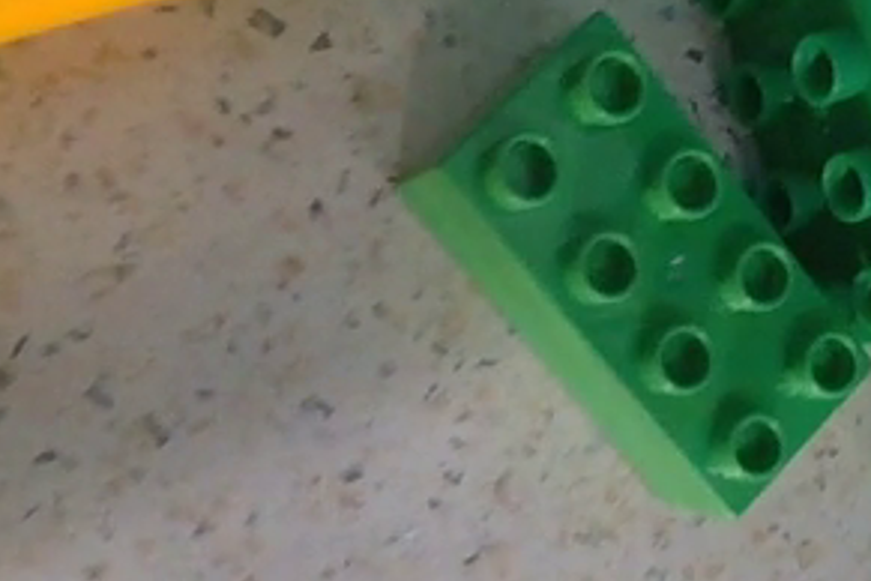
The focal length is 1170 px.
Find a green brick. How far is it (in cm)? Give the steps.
Pixel: (636, 268)
Edge pixels: (501, 102), (797, 448)
Size in pixels = √((797 - 501)² + (448 - 102)²) = 455 px
Real size ≈ 6.2 cm
Distance = focal length × real size / size in pixels = 1170 × 6.2 / 455 = 15.9 cm
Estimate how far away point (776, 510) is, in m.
0.184
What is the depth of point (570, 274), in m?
0.148
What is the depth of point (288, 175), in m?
0.158
